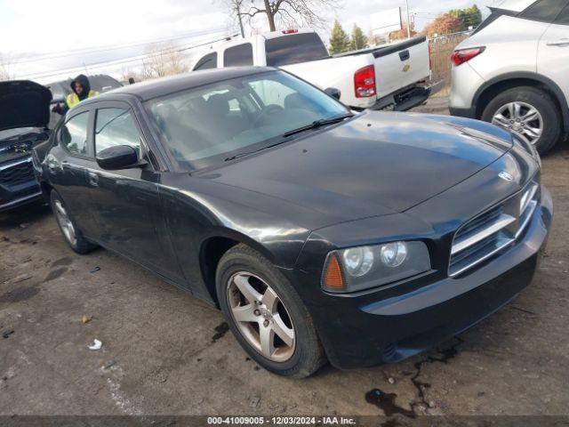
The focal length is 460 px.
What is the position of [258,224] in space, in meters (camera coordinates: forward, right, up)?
(2.27, -0.13, -0.05)

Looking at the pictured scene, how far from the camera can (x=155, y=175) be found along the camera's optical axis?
2959 millimetres

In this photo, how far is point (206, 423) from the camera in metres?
2.38

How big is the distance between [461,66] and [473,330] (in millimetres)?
3781

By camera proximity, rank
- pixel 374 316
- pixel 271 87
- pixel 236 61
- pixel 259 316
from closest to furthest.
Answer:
pixel 374 316 → pixel 259 316 → pixel 271 87 → pixel 236 61

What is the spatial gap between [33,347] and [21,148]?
14.7ft

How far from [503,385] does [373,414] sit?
66cm

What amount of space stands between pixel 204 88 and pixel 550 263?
279 cm

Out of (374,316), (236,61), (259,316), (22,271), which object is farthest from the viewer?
(236,61)

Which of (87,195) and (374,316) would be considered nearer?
(374,316)

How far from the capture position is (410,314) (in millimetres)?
2014

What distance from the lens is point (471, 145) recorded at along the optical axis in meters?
2.74

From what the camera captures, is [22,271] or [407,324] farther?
[22,271]

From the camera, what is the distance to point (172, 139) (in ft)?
9.99

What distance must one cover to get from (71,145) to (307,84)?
229cm

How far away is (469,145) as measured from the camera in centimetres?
274

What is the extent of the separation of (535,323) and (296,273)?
1521 millimetres

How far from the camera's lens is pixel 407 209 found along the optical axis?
213cm

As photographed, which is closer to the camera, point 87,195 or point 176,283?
point 176,283

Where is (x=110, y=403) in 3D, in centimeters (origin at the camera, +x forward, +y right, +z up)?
(266, -100, -110)

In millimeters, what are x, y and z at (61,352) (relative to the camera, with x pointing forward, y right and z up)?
(3287, -1590, -993)

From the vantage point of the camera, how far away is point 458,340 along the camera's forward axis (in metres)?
2.63

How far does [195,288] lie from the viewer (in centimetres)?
302
